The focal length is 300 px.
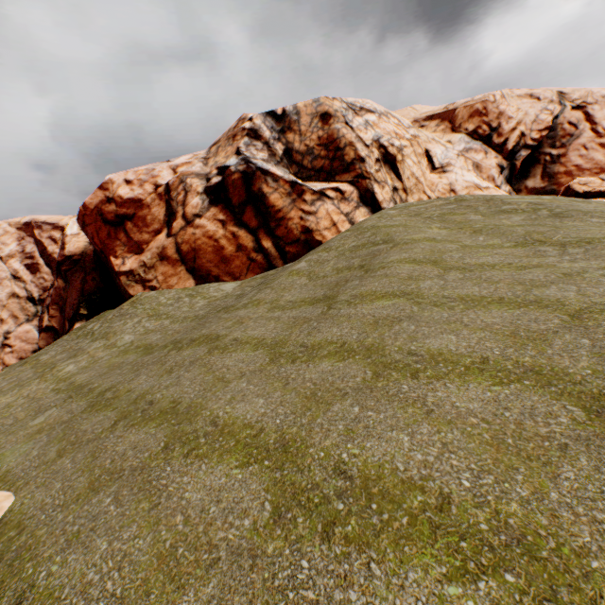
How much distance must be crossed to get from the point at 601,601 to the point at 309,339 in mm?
6617

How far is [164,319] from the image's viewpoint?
19328 mm

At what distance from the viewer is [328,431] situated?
4.79 meters

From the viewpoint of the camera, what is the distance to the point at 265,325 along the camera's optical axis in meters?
10.8

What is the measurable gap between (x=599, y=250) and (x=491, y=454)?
9932mm

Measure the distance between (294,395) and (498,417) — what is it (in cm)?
343

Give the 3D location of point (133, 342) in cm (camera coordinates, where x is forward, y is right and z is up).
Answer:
(1712, -955, -227)

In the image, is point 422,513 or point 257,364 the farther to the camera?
point 257,364

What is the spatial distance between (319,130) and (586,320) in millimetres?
24499

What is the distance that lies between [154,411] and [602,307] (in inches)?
403

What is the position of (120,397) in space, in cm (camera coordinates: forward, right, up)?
(934, -562, -293)

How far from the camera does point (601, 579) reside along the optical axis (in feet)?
7.93

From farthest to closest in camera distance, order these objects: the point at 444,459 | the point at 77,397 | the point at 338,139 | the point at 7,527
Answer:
the point at 338,139 > the point at 77,397 > the point at 7,527 > the point at 444,459

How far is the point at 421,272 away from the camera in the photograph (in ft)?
35.0

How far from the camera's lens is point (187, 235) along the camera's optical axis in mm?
23703

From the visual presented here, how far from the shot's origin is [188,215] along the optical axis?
23.8 metres

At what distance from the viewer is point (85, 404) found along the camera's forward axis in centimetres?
1027

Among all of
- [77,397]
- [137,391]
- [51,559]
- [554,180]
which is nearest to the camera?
[51,559]

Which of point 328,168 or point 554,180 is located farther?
point 554,180

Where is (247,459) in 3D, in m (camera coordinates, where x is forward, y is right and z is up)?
(4.72, -0.86, -2.46)

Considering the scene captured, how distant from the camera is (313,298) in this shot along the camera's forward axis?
1182cm

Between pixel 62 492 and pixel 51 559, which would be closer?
pixel 51 559

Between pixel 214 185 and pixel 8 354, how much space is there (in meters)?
41.5
